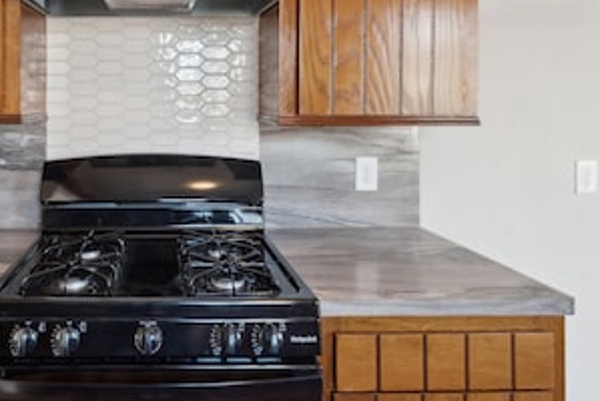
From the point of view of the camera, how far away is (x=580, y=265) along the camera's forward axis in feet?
8.41

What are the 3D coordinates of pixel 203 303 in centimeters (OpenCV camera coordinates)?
(-23, 23, 136)

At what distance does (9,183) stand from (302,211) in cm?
104

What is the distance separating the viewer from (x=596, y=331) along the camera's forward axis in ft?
8.56

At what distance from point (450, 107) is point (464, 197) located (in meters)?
0.61

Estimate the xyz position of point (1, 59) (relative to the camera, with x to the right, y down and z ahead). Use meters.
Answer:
(-0.88, -0.41, 1.57)

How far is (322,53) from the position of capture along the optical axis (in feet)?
5.80

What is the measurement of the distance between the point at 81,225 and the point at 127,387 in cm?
78

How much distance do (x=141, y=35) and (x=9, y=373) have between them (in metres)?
1.18

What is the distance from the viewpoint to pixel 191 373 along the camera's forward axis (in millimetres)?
1353

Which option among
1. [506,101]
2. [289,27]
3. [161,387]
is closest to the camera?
[161,387]

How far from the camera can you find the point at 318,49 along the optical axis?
1.76 metres

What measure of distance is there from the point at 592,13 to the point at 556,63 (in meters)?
0.23

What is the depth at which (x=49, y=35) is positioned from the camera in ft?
6.20

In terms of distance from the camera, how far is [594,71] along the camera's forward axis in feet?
8.01

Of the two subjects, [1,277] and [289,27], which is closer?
[1,277]

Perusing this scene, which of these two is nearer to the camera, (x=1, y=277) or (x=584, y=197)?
(x=1, y=277)

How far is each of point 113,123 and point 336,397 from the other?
113 centimetres

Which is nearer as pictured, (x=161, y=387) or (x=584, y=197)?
(x=161, y=387)

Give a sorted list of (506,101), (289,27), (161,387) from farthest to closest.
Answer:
(506,101) → (289,27) → (161,387)

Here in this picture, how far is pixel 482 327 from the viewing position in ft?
5.11

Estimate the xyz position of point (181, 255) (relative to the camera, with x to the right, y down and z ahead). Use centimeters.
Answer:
(-35, 16, 172)

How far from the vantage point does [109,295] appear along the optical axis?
1.37 metres
